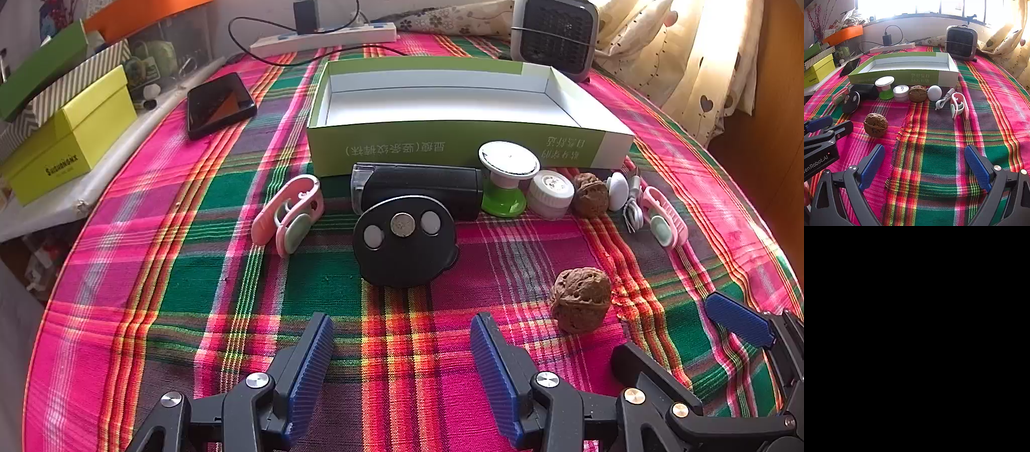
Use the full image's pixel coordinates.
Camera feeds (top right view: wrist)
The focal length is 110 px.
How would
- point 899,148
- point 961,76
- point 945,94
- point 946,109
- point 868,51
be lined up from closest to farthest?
point 899,148 → point 946,109 → point 945,94 → point 961,76 → point 868,51

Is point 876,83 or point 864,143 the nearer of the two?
point 864,143

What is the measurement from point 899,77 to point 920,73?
4.0cm

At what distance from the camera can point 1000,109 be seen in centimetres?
15.4

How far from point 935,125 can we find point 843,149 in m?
0.135

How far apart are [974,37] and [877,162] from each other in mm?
411

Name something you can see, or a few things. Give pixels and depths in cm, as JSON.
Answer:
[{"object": "white jar", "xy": [900, 93], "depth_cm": 16.4}, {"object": "walnut", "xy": [918, 94], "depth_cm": 16.0}, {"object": "open green-and-white box", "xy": [907, 76], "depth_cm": 19.5}, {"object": "black oval remote", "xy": [851, 102], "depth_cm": 16.1}, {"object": "green-and-white stand", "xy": [885, 88], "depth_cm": 17.2}]

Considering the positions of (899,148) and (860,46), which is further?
(860,46)

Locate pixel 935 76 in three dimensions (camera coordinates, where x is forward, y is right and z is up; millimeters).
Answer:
(189, 34, 69)

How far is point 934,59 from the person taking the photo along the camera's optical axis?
29.3cm

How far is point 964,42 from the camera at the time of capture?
0.283m

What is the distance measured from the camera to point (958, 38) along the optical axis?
285mm

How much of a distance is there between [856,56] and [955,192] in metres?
0.784

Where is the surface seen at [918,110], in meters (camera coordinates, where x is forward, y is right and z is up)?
(0.161, 0.002, 0.004)

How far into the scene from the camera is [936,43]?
0.497 metres

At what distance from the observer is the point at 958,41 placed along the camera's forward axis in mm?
295

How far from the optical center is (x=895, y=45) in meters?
0.482

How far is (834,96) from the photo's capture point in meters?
0.186
